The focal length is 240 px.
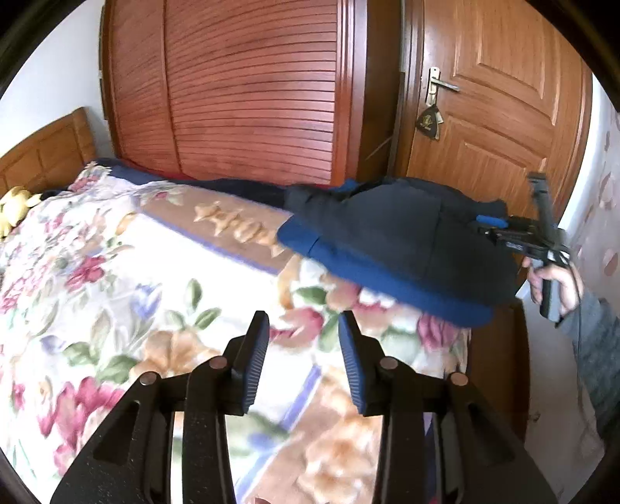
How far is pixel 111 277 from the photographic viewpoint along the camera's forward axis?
0.395m

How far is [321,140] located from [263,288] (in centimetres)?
35.6

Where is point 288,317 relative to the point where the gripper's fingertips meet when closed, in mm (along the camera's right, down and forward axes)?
(-22, 46, 200)

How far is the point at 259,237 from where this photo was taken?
17.01 inches

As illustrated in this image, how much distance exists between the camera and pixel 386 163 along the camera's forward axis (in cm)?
83.3

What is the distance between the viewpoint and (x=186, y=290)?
1.232 ft

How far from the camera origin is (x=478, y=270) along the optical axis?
240 mm

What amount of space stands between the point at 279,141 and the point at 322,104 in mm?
152

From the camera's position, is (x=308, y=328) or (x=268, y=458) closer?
(x=268, y=458)

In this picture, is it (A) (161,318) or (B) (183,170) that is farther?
(B) (183,170)

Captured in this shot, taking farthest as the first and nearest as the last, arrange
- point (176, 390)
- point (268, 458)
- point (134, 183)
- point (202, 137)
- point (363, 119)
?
point (134, 183)
point (202, 137)
point (363, 119)
point (268, 458)
point (176, 390)

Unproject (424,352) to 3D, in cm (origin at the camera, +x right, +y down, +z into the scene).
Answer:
(15.2, 11.6, 26.0)

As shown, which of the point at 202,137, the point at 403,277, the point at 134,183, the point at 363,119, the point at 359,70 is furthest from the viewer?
the point at 134,183

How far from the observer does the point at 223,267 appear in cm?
39.7

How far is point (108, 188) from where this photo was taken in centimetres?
71.1

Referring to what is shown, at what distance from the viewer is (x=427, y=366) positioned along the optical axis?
248 mm

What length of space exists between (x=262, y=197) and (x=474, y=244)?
427 millimetres

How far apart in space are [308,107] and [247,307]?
0.435 meters

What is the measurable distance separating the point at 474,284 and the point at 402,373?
0.247 m

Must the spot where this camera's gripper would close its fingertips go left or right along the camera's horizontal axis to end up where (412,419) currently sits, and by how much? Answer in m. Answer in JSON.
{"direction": "right", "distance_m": 0.031}

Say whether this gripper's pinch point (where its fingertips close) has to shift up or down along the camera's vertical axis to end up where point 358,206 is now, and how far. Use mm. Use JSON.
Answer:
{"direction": "up", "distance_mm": 107}

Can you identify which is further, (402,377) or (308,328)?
(308,328)

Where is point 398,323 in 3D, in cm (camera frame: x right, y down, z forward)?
(12.5, 8.3, 29.2)

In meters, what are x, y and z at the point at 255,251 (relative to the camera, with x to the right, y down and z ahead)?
(-0.086, -0.015, 0.413)

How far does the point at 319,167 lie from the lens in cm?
54.4

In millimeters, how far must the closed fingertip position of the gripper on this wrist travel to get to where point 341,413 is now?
176

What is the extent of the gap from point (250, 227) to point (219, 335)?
0.213 m
